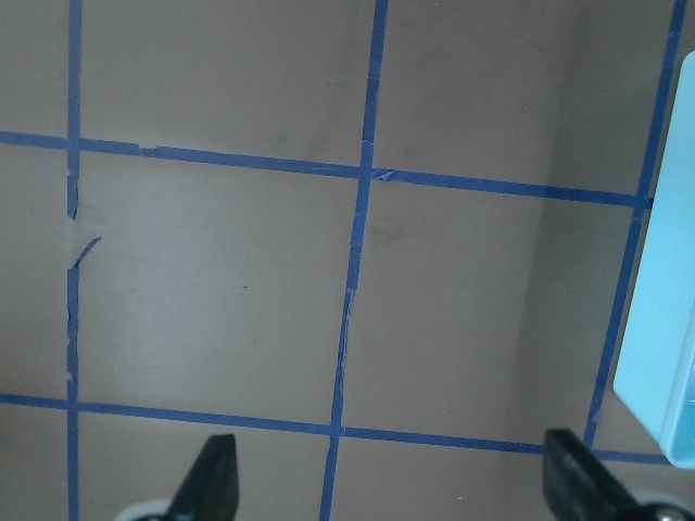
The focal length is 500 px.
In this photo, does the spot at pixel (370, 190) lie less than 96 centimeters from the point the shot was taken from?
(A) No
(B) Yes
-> (B) Yes
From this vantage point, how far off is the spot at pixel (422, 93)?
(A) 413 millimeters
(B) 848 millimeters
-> (A) 413 millimeters
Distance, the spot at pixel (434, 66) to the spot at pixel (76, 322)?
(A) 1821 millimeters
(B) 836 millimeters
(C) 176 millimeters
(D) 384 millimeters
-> (D) 384 millimeters
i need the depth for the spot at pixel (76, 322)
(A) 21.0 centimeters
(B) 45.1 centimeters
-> (B) 45.1 centimeters
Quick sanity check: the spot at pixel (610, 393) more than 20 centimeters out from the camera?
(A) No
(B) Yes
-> (B) Yes
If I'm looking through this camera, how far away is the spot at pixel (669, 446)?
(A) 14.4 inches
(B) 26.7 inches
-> (A) 14.4 inches
